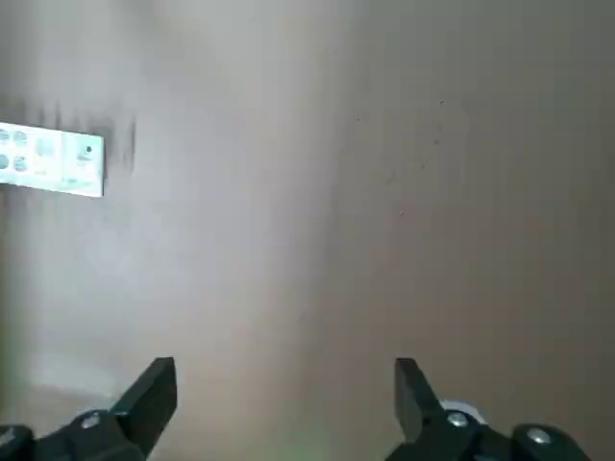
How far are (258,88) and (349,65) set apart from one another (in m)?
0.139

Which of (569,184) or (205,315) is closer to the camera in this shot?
(569,184)

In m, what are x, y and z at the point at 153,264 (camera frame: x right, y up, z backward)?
(-0.264, -0.055, -0.630)

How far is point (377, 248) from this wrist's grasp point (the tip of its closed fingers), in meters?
0.446

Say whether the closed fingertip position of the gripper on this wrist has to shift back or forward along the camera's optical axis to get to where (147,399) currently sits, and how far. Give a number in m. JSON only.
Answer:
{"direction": "back", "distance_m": 0.042}

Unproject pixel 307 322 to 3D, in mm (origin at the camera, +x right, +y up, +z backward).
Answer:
(-1, -150, -619)

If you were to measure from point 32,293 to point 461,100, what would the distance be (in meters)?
0.791

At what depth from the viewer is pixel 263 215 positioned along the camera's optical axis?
23.45 inches

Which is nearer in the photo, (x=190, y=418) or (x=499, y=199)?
(x=499, y=199)

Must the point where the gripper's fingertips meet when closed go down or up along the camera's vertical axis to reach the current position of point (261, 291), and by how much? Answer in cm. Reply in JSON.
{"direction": "down", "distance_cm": 4.4}

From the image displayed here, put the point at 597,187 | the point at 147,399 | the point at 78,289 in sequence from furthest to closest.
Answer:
the point at 78,289, the point at 597,187, the point at 147,399

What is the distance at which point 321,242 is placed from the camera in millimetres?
593

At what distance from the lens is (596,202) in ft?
1.771

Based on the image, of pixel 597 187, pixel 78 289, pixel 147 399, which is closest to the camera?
pixel 147 399

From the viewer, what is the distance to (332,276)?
23.66 inches

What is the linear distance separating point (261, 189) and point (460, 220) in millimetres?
310

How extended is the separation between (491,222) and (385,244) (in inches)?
6.35

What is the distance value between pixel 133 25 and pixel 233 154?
24.7 cm

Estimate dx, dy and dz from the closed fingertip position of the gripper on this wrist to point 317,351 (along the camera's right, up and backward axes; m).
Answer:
(0.023, -0.146, -0.471)

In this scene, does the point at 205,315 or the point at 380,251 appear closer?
the point at 380,251

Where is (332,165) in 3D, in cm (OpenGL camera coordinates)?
(3.7, 10.2, -57.1)

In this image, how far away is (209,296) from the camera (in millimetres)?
629

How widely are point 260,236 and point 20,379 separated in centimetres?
55.0

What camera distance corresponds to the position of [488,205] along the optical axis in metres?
0.557

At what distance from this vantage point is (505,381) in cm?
60.1

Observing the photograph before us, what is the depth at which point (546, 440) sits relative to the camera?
8.7 cm

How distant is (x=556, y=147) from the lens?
0.533 meters
